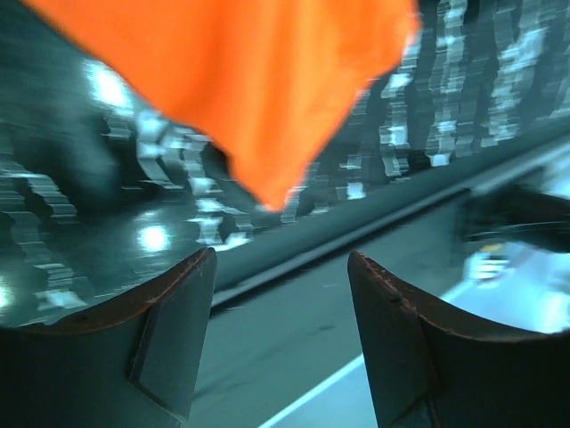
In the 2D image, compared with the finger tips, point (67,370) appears lower.
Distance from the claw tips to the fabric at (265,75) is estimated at 0.098m.
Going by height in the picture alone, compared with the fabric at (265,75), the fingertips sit lower.
